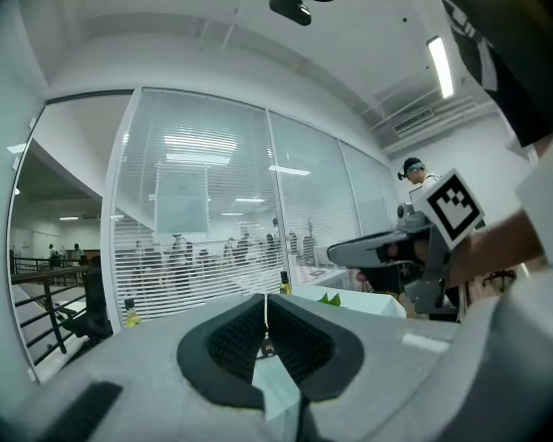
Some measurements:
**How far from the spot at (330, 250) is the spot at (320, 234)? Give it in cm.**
114.3 centimeters

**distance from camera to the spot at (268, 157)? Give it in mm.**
1145 millimeters

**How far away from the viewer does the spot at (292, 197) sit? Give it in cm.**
118.2 centimeters

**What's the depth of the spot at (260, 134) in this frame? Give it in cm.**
114.6 centimeters

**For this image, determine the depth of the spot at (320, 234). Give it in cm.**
128.4 centimeters

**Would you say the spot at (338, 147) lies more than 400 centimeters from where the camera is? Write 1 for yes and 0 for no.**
0

